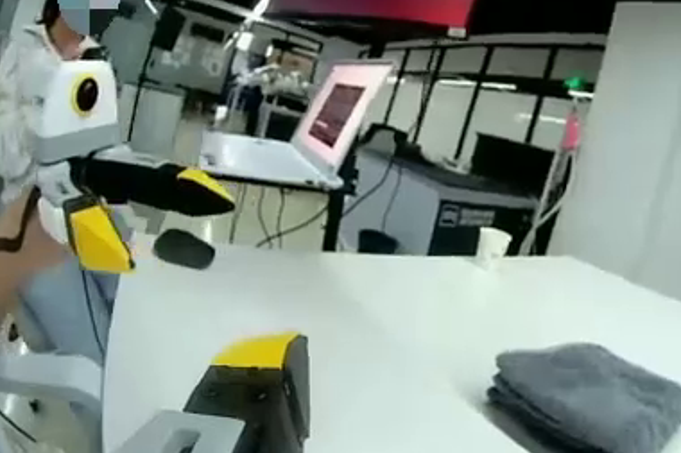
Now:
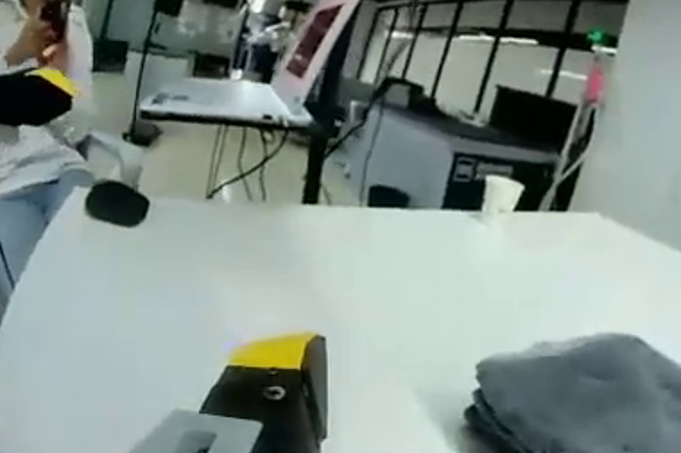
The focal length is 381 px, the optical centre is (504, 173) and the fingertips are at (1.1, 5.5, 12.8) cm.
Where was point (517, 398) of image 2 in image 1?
[523, 374]
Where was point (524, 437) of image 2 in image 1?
[530, 397]
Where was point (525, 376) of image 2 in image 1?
[528, 362]
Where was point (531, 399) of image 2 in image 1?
[533, 375]
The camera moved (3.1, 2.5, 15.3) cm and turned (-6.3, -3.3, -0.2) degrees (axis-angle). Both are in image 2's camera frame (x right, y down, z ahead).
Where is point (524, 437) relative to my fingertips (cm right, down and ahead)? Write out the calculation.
Same point in image 1: (530, 397)
Lens distortion: large, but it has little effect on this depth
With the camera's turn undone = (530, 397) rotated by (6.3, 3.3, 0.2) degrees = (549, 345)
Shift in y = 345 - 437 = -92 px
Pixels from centre = 345 - 173 = 172 px
Depth = (focal length * move down - pixels from centre * move ahead) / shift = (381 * 2.5 - 172 * 15.3) / (-92) = (952.5 - 2631.6) / (-92) = -1679.1 / (-92) = 18.3 cm
Right of the camera ≈ 1.2 cm
Down from the camera ≈ 15.5 cm
From the fingertips = (right, down, depth) - fingertips = (1.2, 15.5, 18.3) - (1.1, 5.5, 12.8) = (0.1, 10.0, 5.5) cm
Between the fingers? no
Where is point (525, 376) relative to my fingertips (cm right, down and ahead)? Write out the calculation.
Same point in image 1: (528, 362)
Lens distortion: too large to triangulate
Depth ≈ 21.5 cm
Right of the camera ≈ 1.4 cm
Down from the camera ≈ 12.8 cm
From the fingertips = (right, down, depth) - fingertips = (1.4, 12.8, 21.5) - (1.1, 5.5, 12.8) = (0.3, 7.3, 8.7) cm
Between the fingers? no
